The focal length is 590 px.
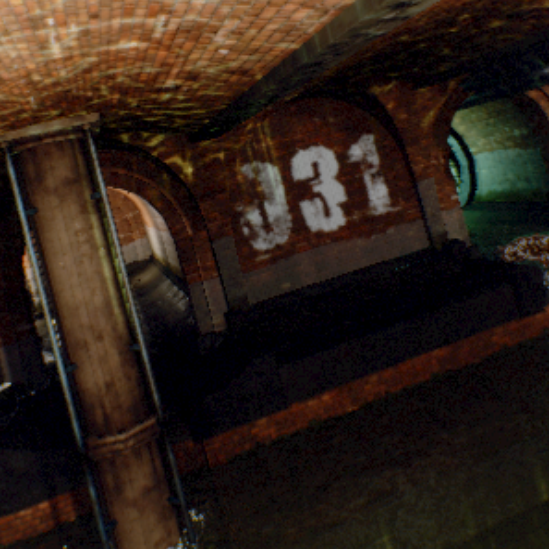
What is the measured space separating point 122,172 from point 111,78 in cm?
638

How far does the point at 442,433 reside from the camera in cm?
1218

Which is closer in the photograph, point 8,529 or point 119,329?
point 119,329

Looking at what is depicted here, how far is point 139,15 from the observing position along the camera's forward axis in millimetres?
3870

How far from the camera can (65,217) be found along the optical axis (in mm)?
7867

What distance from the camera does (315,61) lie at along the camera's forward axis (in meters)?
5.16

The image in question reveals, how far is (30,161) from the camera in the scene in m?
7.75

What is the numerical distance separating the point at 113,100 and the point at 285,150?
6.45 metres

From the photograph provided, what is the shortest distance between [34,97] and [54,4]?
267cm

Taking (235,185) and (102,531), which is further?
(235,185)

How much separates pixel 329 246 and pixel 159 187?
160 inches

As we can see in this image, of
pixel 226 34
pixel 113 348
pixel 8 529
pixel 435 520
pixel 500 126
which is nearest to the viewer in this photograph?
pixel 226 34

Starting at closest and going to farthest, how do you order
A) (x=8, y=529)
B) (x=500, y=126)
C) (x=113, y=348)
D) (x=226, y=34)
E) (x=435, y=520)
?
(x=226, y=34)
(x=113, y=348)
(x=8, y=529)
(x=435, y=520)
(x=500, y=126)

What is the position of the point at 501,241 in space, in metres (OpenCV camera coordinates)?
(6.36, -1.11, 16.99)

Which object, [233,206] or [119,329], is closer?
[119,329]

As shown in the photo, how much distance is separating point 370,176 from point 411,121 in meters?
1.57

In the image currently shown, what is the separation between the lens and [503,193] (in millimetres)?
18843

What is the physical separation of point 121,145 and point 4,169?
2157 millimetres

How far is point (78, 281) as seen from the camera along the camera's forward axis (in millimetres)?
8037

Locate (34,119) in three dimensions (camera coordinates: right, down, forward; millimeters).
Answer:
(-2984, -1949, 6976)

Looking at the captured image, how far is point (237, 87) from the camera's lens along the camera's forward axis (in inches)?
264

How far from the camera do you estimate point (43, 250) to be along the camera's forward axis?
8.11 metres

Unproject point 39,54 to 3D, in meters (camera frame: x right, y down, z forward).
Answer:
(-1.85, -1.74, 4.33)
